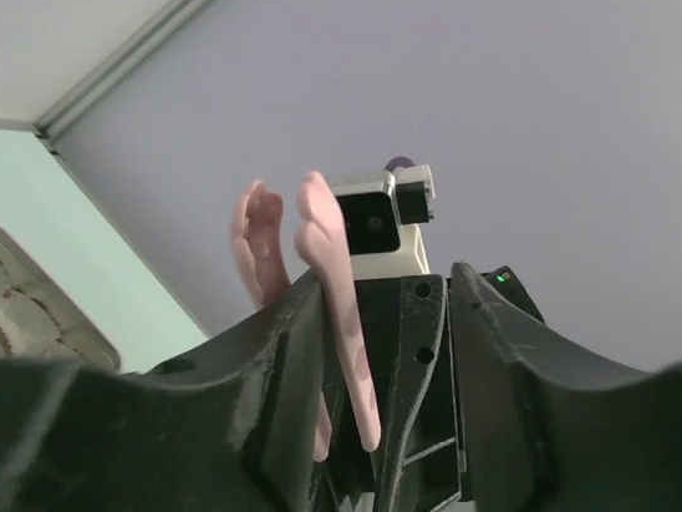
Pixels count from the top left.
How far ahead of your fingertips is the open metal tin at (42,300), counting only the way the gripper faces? 14.3 cm
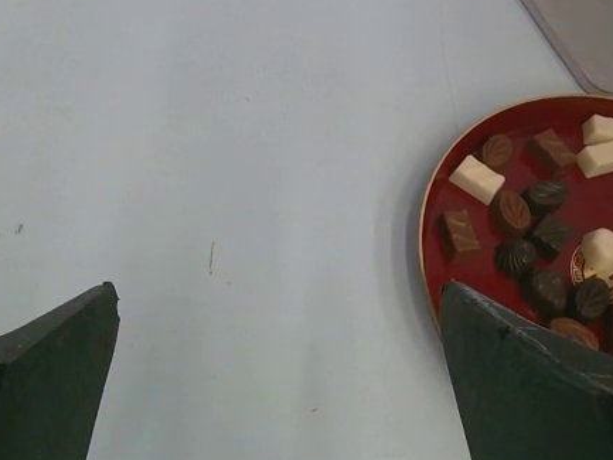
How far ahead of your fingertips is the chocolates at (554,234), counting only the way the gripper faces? 16.4 cm
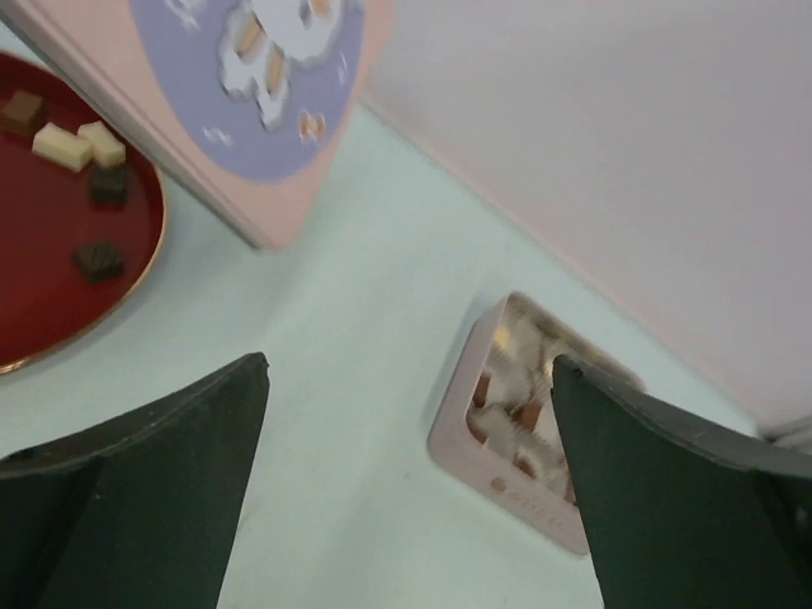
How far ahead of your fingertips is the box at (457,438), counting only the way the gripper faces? 8.1 cm
